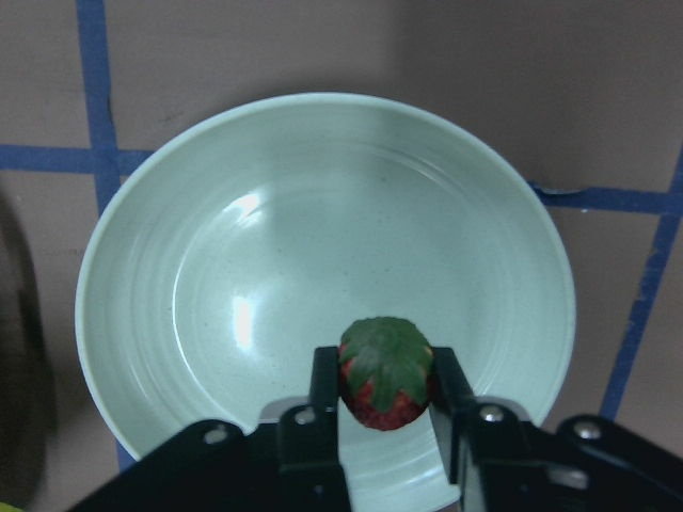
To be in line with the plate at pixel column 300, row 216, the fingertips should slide 0.032 m to the left.
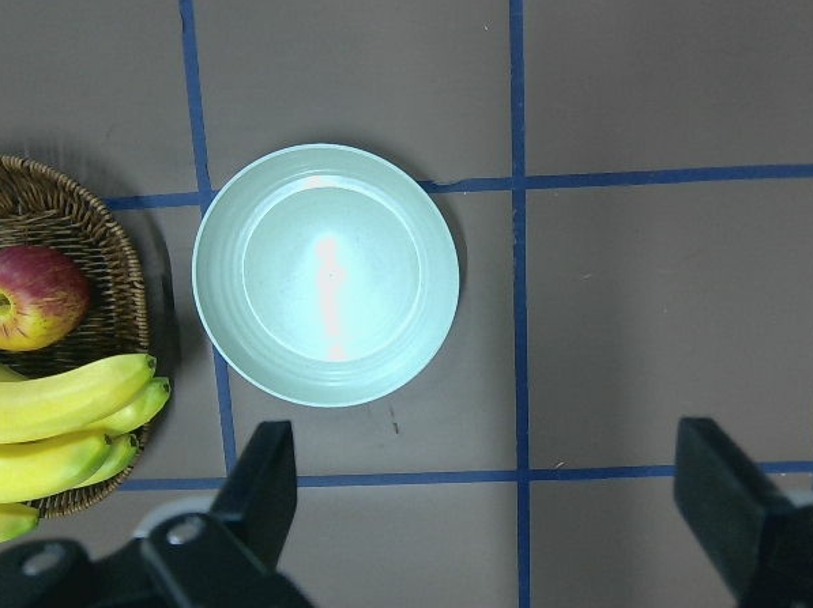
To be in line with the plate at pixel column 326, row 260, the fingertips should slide 0.105 m to the left.
